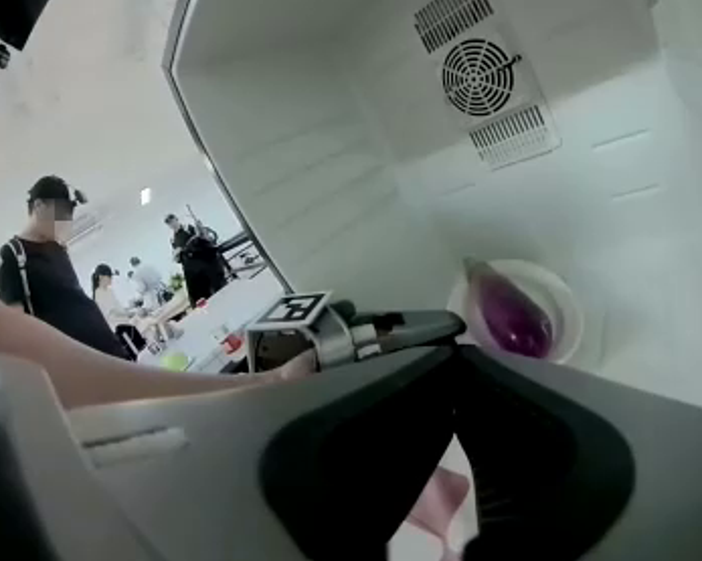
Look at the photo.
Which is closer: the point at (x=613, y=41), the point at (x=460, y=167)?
The point at (x=613, y=41) sits closer.
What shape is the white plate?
Round
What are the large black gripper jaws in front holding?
They do not appear to be holding anything.
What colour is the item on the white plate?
The item on the plate is purple.
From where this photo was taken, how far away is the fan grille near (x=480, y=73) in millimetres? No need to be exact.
The camera is 240 mm from the fan grille near (x=480, y=73).
